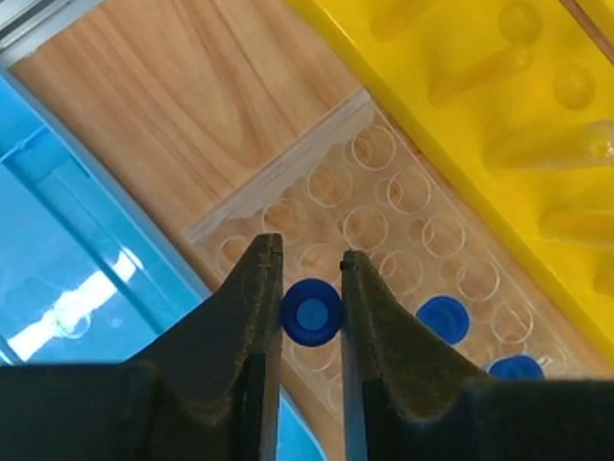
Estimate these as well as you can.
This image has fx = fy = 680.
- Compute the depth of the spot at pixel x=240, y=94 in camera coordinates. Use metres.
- I'd say 0.246 m.
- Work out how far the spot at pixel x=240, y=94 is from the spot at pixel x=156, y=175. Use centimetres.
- approx 4.3 cm
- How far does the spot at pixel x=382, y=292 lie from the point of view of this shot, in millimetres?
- Roughly 117 mm.
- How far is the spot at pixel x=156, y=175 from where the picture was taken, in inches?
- About 9.6 in from the camera.
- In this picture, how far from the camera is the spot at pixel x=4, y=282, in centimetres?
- About 22.9 cm from the camera.
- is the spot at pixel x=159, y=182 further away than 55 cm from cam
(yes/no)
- No.
